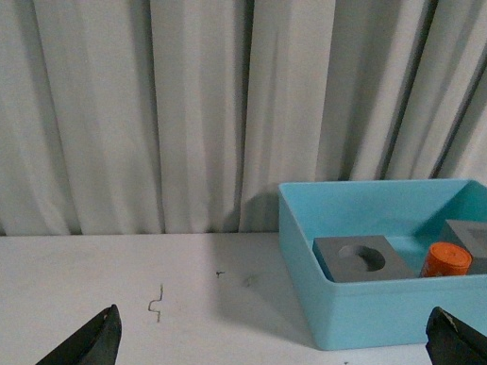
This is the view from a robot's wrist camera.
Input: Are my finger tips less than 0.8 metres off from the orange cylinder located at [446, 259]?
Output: Yes
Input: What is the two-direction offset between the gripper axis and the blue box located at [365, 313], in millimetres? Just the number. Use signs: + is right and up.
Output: [126, -192]
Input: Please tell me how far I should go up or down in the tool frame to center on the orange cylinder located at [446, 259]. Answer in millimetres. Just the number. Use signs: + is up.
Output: -169
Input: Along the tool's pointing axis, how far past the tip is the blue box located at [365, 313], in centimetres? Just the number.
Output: 21.0
